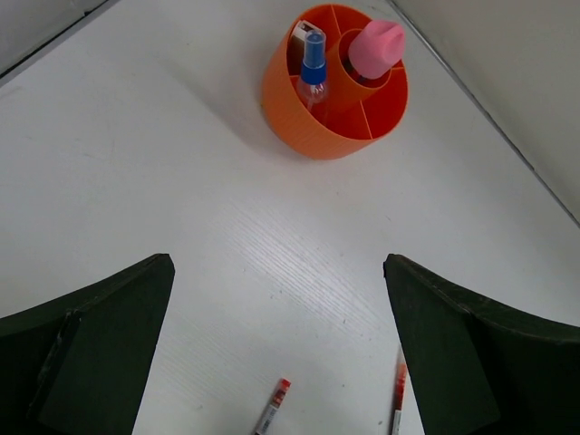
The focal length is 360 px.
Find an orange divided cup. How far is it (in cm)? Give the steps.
Pixel: (313, 140)
Edge pixels: (289, 30), (371, 142)
Apparent size = √((371 - 289)² + (142 - 30)²) = 139 px
True size ≈ 13.6 cm
Distance from the camera = focal length × true size / apparent size = 360 × 13.6 / 139 = 35.2 cm
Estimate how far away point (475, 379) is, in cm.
7.9
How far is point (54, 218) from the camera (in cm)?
31.8
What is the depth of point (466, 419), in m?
0.083
